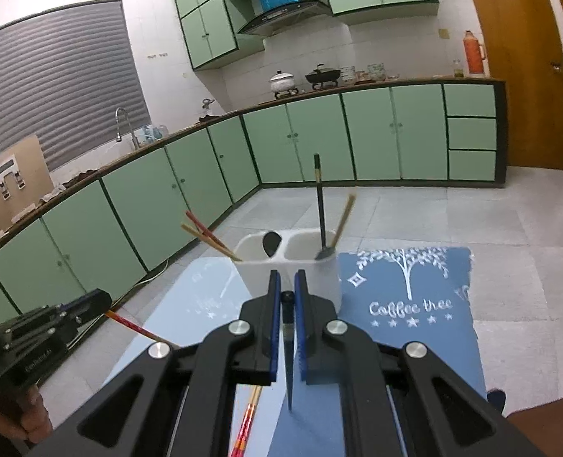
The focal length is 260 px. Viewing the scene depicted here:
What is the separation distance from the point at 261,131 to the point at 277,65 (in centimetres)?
80.1

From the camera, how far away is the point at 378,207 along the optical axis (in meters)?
1.626

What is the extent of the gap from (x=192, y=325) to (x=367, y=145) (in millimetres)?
1725

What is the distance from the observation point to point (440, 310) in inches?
12.58

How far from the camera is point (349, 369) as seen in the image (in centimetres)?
6.3

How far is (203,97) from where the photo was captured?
7.775 ft

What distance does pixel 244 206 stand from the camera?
2228 millimetres

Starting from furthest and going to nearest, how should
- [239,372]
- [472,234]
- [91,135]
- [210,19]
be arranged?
[210,19] → [91,135] → [472,234] → [239,372]

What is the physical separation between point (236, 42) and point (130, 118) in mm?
1140

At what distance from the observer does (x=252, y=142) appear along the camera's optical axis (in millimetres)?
2247

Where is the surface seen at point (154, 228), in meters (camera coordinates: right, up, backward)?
(-0.829, -0.006, -1.532)

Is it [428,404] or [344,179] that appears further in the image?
[344,179]

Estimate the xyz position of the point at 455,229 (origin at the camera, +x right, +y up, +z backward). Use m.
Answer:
(0.969, -0.017, -1.193)

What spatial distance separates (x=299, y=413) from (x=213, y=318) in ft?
0.798

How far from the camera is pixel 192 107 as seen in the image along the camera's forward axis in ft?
7.472

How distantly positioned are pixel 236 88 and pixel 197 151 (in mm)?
1301

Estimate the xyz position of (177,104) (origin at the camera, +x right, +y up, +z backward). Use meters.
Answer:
(-1.021, 1.191, -2.128)

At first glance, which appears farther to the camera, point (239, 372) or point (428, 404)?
point (239, 372)

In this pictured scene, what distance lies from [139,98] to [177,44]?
0.783 meters

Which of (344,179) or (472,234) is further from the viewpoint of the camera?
(344,179)

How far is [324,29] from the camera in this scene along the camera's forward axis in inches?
69.96

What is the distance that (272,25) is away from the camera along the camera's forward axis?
1714mm

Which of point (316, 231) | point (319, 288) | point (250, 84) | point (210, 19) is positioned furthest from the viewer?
point (250, 84)
